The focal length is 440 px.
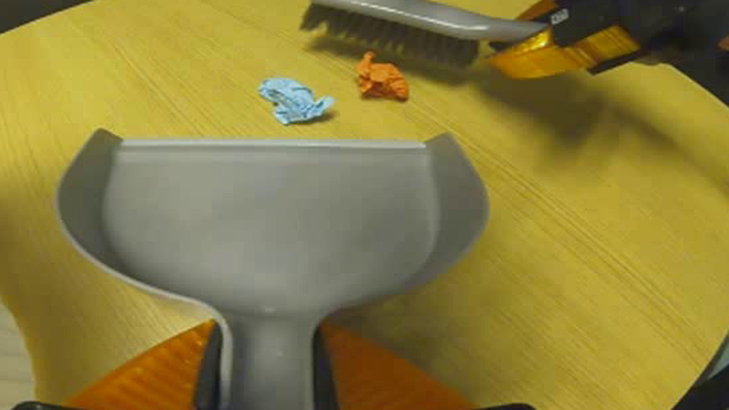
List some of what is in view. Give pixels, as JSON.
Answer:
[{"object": "crumpled blue paper", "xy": [294, 97]}, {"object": "grey dustpan", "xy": [270, 220]}, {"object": "grey broom", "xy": [417, 22]}, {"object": "wooden desktop", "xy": [599, 232]}, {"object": "orange paper", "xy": [381, 77]}]

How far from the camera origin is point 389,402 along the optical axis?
9.5 cm

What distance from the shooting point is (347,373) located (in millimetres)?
110

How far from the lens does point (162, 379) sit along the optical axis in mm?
91

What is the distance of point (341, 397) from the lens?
9.5 centimetres

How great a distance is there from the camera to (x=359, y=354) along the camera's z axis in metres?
0.12

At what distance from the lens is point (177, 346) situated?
0.361ft

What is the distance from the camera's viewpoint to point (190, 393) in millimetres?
87
